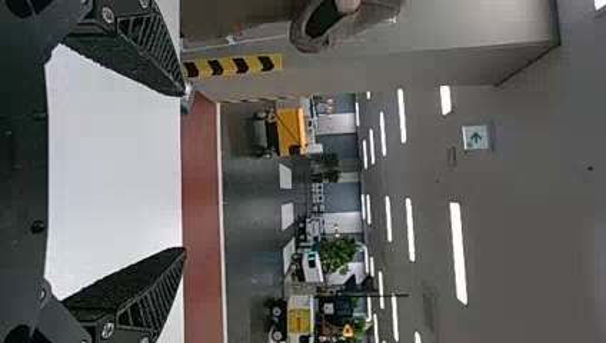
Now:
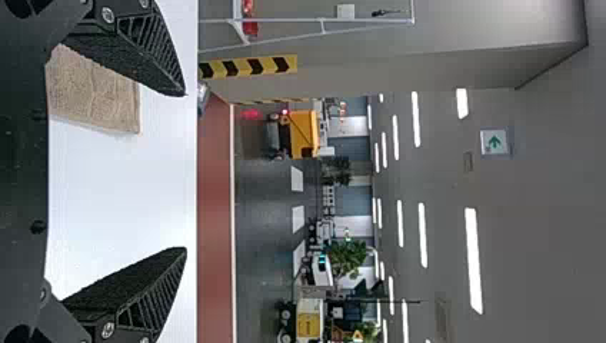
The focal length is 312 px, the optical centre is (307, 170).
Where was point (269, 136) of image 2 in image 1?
[256, 134]
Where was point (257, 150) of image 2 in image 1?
[245, 149]
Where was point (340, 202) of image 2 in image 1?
[330, 198]
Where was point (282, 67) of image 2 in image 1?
[267, 66]
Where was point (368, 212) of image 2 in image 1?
[357, 208]
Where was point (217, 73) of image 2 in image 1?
[203, 72]
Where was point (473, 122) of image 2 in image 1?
[456, 118]
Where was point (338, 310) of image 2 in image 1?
[328, 306]
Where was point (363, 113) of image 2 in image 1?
[351, 110]
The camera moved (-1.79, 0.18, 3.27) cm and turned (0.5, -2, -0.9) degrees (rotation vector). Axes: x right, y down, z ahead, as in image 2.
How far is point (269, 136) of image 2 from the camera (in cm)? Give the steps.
Match in image 1: (256, 134)
Lens distortion: small
Corrected for the turn = (256, 134) rotated by (-0.5, 2, 0.9) degrees = (268, 136)
Shift in x = 268 - 269 = -1 px, too small to triangulate
Depth: about 499.1 cm
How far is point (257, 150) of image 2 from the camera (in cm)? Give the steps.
Match in image 1: (245, 149)
Lens distortion: small
Corrected for the turn = (245, 149) rotated by (-0.5, 2, 0.9) degrees = (257, 151)
Shift in y = 151 - 150 = 1 px, too small to triangulate
Depth: about 428.4 cm
